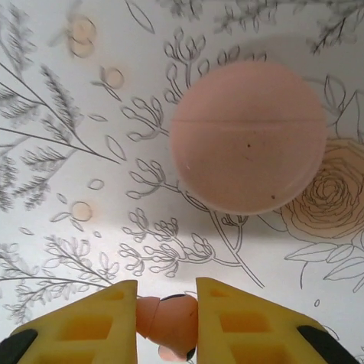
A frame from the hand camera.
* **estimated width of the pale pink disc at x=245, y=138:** 0.047 metres
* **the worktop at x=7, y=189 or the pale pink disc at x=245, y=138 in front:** the pale pink disc
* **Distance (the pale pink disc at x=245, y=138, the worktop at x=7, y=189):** 0.100 metres
